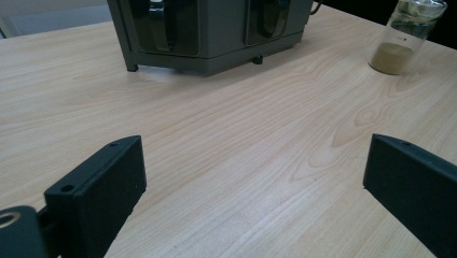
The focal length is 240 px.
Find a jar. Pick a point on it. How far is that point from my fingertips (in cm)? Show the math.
Where the fingertips would meet: at (248, 144), depth: about 11.4 cm
Jar: at (406, 34), depth: about 38.9 cm
Forward = object depth - fingertip depth = 38.9 - 11.4 = 27.5 cm
Right of the fingertips: about 28.9 cm
Down from the fingertips: about -16.6 cm
Total distance = sqrt(forward^2 + right^2 + down^2) = sqrt(27.5^2 + 28.9^2 + (-16.6)^2) = 43.2 cm
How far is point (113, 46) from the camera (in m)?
0.443
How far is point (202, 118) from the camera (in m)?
0.310
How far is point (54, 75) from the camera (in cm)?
35.9
